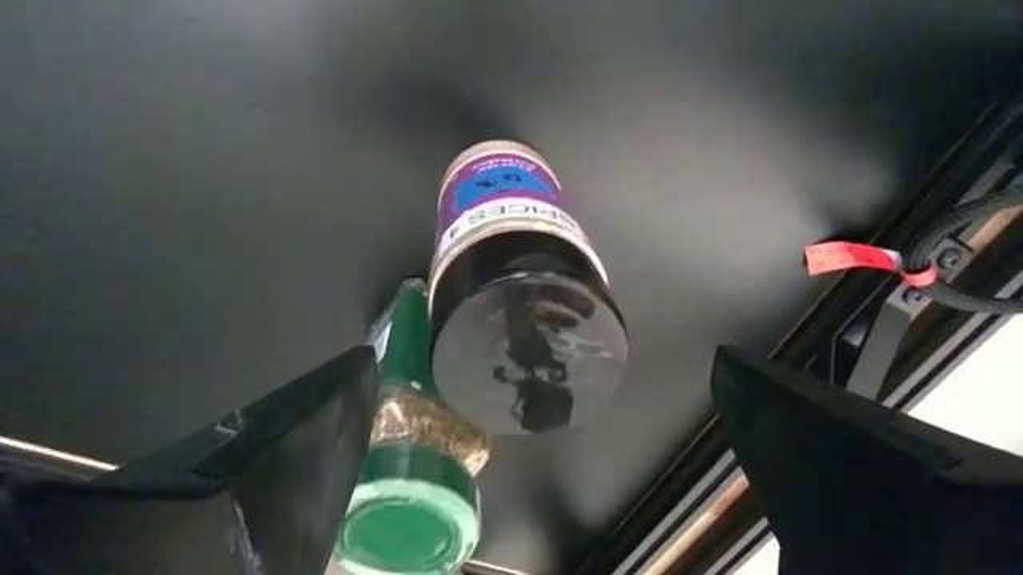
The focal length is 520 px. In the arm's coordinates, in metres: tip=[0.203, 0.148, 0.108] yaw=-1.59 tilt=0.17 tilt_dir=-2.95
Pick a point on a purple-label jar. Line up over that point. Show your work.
Purple-label jar: at (520, 304)
Going straight down, the gripper lands at: (557, 363)
Gap right in the picture: about -0.007 m
Gap up in the picture: about 0.014 m
Picture right, in the arm's axes = (cos(yaw), sin(yaw)) = (cos(-1.59), sin(-1.59)) = (-0.019, -1.000)
Picture up, in the arm's axes = (-sin(yaw), cos(yaw)) = (1.000, -0.019)
Move = gap right * picture right + gap up * picture up = -0.007 * (-0.019, -1.000) + 0.014 * (1.000, -0.019) = (0.014, 0.007) m
Target = tip + move = (0.203, 0.148) + (0.014, 0.007) = (0.217, 0.155) m
Length of the move = sqrt(0.014^2 + 0.007^2) = 0.016 m
Lined up to begin with (within 0.02 m)? 0.016 < 0.02, so yes
